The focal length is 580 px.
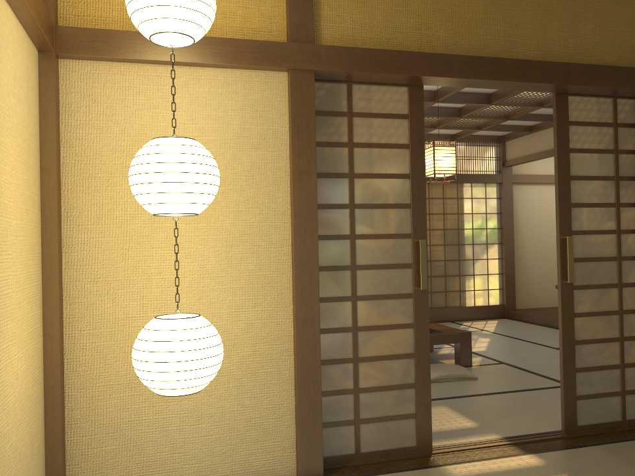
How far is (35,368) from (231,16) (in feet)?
6.59

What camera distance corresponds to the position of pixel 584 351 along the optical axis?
150 inches

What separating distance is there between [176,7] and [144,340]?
1.29 metres

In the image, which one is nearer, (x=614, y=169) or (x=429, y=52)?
(x=429, y=52)

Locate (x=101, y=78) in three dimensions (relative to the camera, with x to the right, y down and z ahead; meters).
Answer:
(-1.09, -0.80, 2.94)

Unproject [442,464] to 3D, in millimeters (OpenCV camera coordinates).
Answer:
(720, 1300, 3326)

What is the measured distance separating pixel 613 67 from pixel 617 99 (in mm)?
320

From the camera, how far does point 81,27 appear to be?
2857mm

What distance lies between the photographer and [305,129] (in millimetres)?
3159

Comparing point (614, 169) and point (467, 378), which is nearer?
point (614, 169)

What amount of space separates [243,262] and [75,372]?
989 millimetres

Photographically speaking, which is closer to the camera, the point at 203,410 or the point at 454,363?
the point at 203,410

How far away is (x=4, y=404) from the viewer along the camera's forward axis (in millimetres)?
2078

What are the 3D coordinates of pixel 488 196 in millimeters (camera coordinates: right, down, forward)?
(2802, -688, 9517)

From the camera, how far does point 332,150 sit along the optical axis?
3.39m

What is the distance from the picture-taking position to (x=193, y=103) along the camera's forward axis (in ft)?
10.0

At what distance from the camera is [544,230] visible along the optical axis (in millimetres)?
9760

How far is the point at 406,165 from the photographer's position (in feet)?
11.5

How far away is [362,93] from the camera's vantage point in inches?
135

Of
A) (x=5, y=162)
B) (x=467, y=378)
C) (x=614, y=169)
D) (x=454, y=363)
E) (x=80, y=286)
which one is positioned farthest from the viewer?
(x=454, y=363)

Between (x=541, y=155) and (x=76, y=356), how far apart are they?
746 cm

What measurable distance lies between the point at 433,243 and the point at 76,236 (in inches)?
278

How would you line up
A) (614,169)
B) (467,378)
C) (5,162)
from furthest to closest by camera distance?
(467,378) > (614,169) > (5,162)
